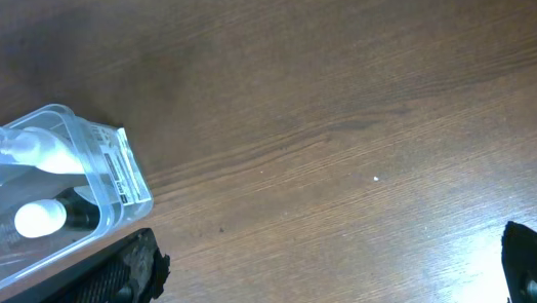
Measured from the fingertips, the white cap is 304mm away.
